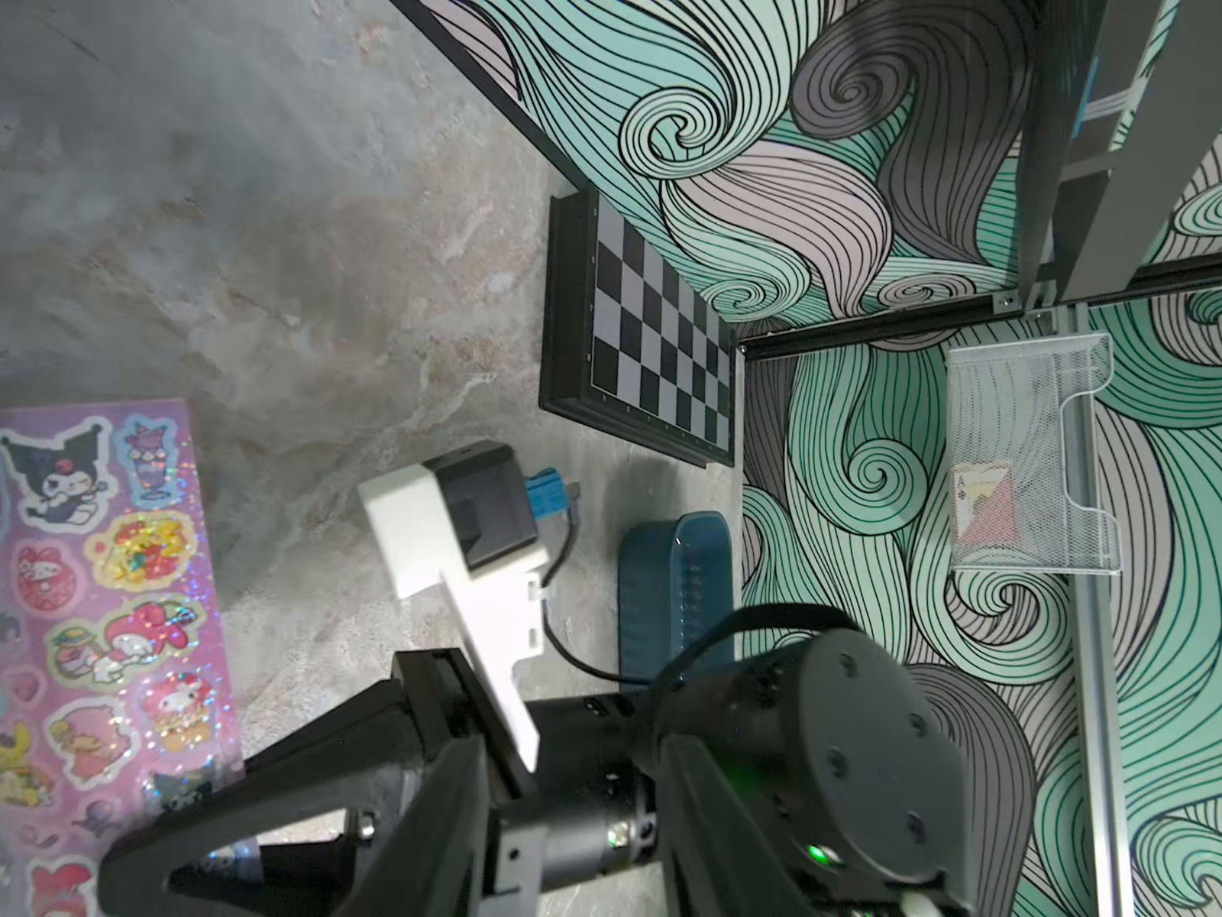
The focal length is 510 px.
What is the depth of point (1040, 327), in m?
0.686
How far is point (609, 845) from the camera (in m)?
0.168
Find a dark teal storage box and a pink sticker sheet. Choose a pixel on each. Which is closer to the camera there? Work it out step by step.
Dark teal storage box: at (697, 562), depth ≈ 61.7 cm
Pink sticker sheet: at (71, 597), depth ≈ 12.3 cm
Comparison: 12.3 < 61.7
Closer: pink sticker sheet
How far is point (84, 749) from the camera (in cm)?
12.5
